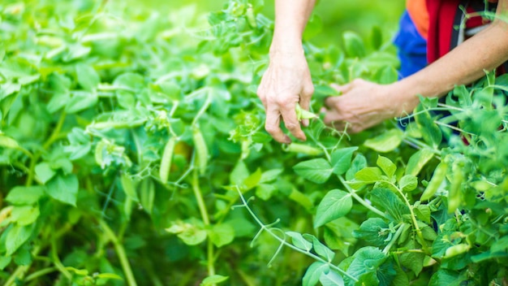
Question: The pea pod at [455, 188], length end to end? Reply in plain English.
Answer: Measured along its longest side, the pea pod at [455, 188] is about 0.08 meters.

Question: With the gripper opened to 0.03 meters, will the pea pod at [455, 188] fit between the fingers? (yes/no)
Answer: yes

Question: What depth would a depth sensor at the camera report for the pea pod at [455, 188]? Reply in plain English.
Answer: The pea pod at [455, 188] sits 1.27 meters from the camera.

